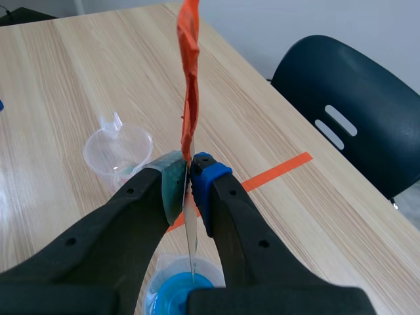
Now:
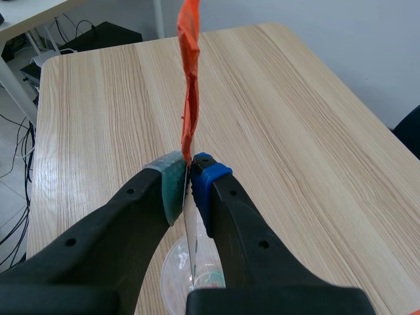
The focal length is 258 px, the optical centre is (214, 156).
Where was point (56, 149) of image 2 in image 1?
out of view
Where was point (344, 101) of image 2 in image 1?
[230, 57]
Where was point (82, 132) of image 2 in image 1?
[14, 93]
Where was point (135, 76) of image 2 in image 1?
[58, 48]
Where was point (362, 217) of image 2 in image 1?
[237, 129]
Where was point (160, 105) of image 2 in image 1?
[83, 69]
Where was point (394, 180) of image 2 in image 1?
[261, 105]
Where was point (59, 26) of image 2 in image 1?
out of view
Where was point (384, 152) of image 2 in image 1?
[256, 89]
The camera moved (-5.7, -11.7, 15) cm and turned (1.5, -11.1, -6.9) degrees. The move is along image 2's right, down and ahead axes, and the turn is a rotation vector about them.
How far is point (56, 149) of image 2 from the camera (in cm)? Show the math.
Match in image 1: out of view, so can't triangulate
Estimated depth ≈ 42.5 cm
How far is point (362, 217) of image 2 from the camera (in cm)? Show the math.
Match in image 1: (237, 129)
Lens distortion: small
Corrected for the turn = (237, 129) rotated by (-1.5, 11.1, 6.9) degrees = (292, 141)
Disparity in y = 141 - 217 = -76 px
Pixels from centre = 141 - 156 = -15 px
Depth = (focal length · move down - pixels from centre · move ahead) / disparity = (258 · (-11.7) - (-15) · 15) / (-76) = (-3018.6 - (-225)) / (-76) = -2793.6 / (-76) = 36.8 cm
